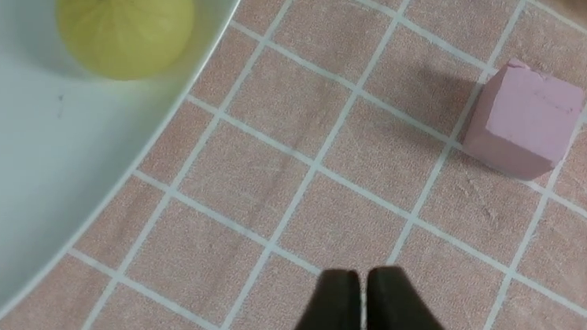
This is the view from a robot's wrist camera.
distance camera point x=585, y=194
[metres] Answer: Looks like 0.313 metres.
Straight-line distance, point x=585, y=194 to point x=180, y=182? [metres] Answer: My estimate is 0.178 metres.
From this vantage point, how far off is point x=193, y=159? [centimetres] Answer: 30.8 centimetres or so.
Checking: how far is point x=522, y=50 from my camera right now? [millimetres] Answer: It's roughly 327 millimetres from the lens.
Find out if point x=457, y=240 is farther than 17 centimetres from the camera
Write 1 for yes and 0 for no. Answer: 1
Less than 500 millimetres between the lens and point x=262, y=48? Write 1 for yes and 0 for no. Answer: 1
